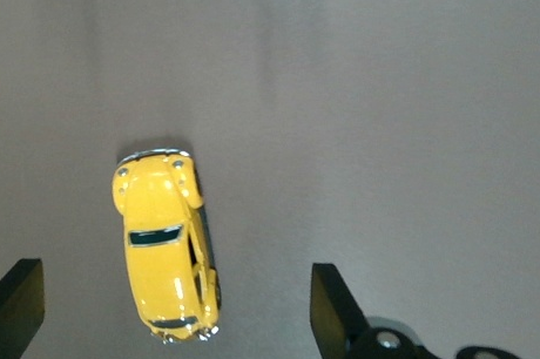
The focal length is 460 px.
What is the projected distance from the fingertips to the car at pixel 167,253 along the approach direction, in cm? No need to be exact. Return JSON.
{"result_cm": 8}
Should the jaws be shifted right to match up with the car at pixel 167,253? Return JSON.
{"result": false}
